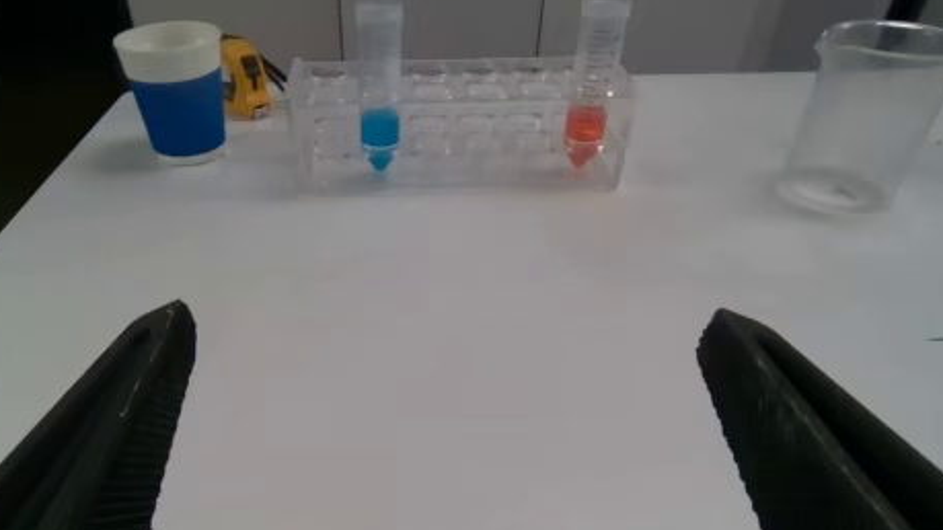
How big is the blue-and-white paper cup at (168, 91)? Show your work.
True size ~ 10.6 cm
Endpoints: (166, 23), (172, 163)
Size in the image = sqrt((172 - 166)**2 + (163 - 23)**2) = 140 px
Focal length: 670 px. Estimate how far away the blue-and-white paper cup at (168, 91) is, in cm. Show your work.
Distance = focal length * true size / size in the image = 670 * 10.6 / 140 = 50.7 cm
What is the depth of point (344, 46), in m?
1.352
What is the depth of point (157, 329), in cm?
10.4
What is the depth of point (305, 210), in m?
0.468
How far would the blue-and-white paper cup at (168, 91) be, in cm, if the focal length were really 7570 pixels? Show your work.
Distance = focal length * true size / size in the image = 7570 * 10.6 / 140 = 573.2 cm
